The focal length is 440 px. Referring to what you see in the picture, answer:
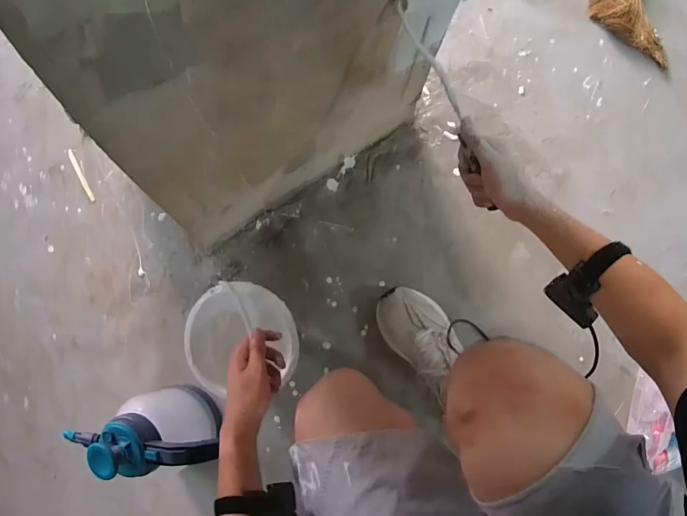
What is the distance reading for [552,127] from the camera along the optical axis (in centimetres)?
88.6

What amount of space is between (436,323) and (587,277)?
342mm

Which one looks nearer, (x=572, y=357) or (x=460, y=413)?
(x=460, y=413)

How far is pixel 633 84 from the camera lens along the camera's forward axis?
926 mm

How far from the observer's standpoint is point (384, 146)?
2.772 feet

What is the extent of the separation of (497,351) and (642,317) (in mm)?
167

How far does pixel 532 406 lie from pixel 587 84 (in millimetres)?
996

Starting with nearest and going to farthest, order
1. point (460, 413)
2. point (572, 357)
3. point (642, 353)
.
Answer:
point (460, 413) < point (642, 353) < point (572, 357)

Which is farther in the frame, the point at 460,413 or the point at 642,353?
the point at 642,353

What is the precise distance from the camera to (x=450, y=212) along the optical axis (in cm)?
82.8

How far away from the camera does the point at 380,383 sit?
723 mm

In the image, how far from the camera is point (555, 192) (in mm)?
845

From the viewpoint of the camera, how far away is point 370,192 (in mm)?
830

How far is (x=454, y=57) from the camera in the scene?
90.6 cm

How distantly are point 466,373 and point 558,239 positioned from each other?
0.704 ft

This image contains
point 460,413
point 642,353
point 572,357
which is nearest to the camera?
point 460,413

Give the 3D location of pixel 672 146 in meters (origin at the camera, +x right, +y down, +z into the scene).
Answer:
(0.873, -0.297, 0.896)

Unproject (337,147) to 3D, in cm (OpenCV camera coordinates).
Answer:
(-1.5, -19.5, 76.1)

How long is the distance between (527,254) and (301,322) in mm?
454

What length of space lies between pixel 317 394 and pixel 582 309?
0.316 metres

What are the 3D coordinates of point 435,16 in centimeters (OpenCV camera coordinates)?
(11.1, -33.3, 52.6)

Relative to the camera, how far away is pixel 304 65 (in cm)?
46.7
